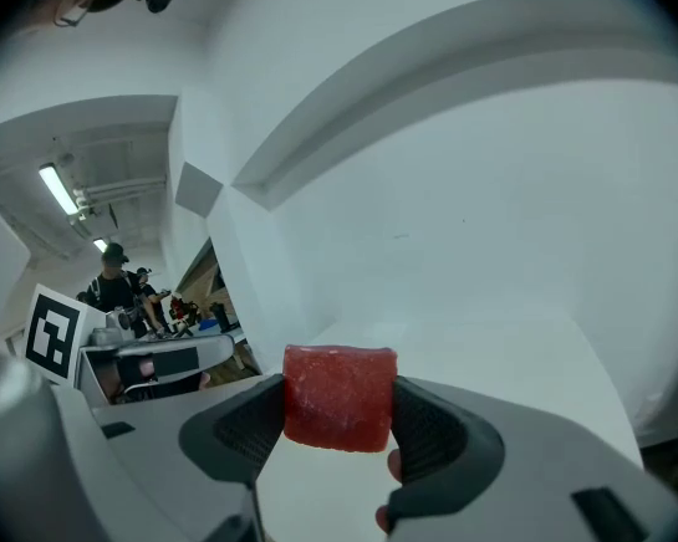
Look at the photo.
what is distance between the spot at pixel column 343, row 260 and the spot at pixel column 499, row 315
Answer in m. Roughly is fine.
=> approx 0.51 m
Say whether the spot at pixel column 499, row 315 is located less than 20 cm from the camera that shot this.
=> no
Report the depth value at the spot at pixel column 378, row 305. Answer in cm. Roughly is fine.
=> About 63 cm.
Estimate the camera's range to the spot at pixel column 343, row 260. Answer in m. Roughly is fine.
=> Its depth is about 0.67 m.
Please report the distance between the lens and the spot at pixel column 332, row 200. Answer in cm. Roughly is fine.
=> Approximately 63 cm.
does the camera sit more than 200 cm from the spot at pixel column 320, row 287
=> no
